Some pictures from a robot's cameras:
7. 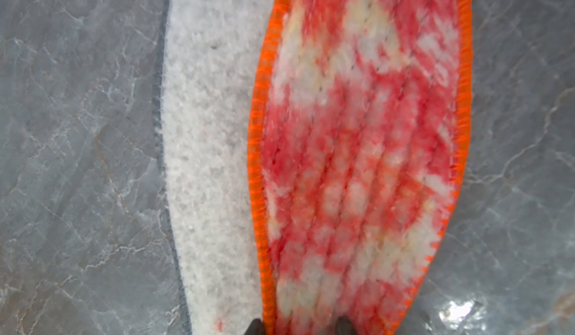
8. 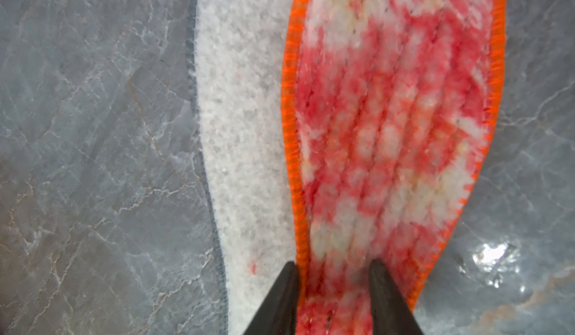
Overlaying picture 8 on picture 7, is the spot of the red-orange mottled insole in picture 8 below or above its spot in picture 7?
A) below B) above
B
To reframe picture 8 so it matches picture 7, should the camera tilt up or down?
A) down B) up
B
